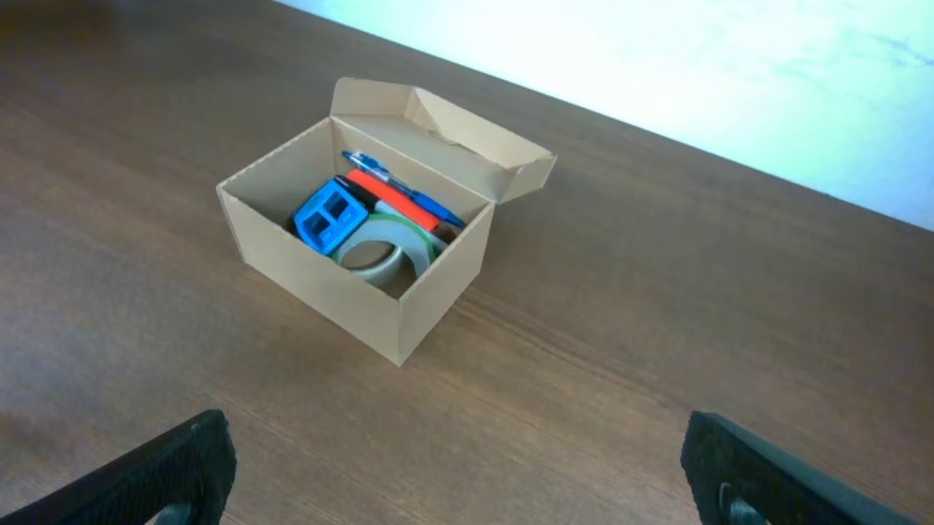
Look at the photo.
the blue block left or right of hand: Left.
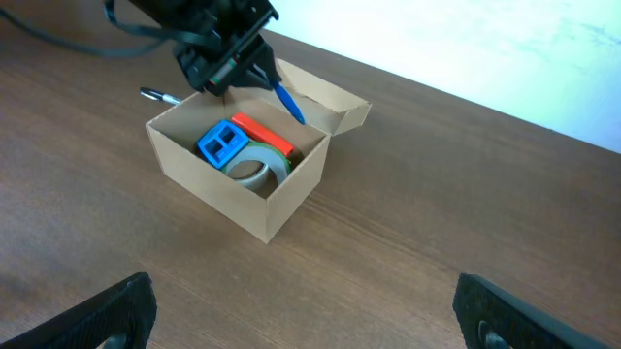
the blue block left or right of hand: Left.
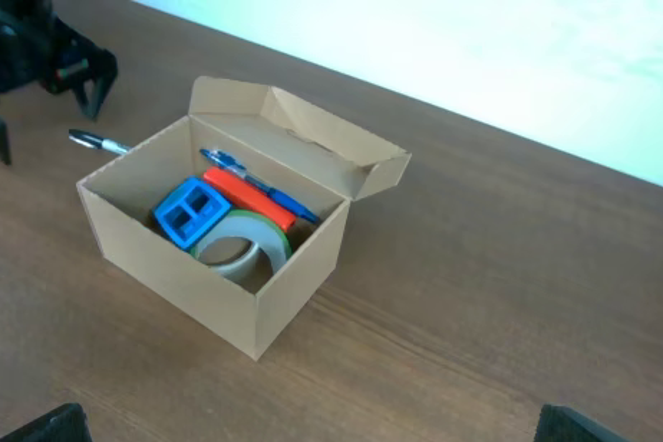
the white tape roll at (x=246, y=224) left or right of hand: Left.
